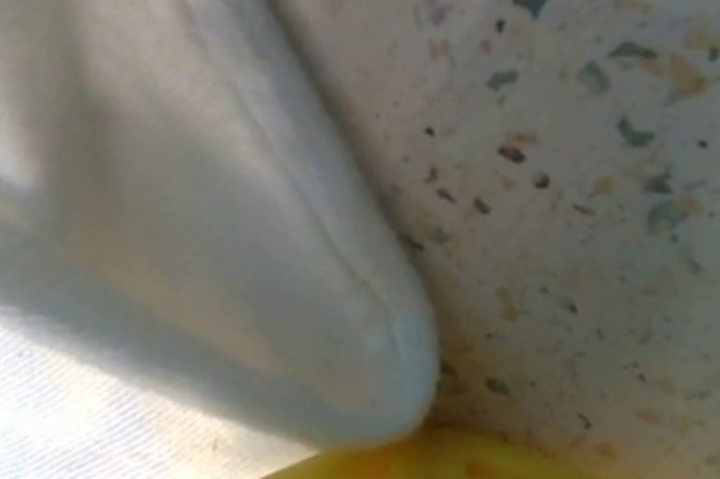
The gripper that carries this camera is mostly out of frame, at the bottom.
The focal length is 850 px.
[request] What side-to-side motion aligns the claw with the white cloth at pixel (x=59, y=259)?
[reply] To be in line with the white cloth at pixel (x=59, y=259), the fingertips should slide 3.7 cm left.
